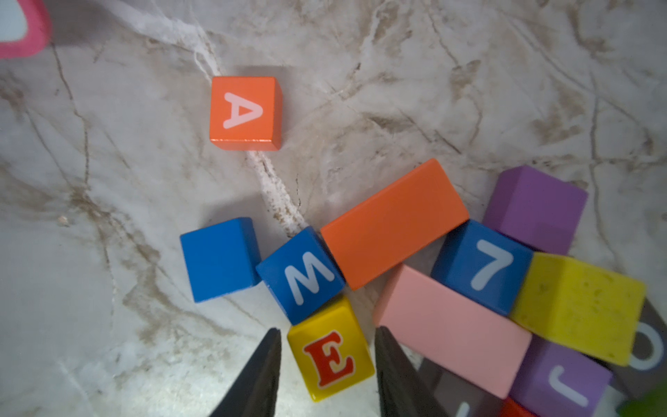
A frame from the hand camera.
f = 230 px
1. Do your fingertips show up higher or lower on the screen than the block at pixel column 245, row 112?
lower
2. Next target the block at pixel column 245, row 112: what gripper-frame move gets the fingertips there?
3.9 cm left, 7.6 cm up, 5.1 cm forward
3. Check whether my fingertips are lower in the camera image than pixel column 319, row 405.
no
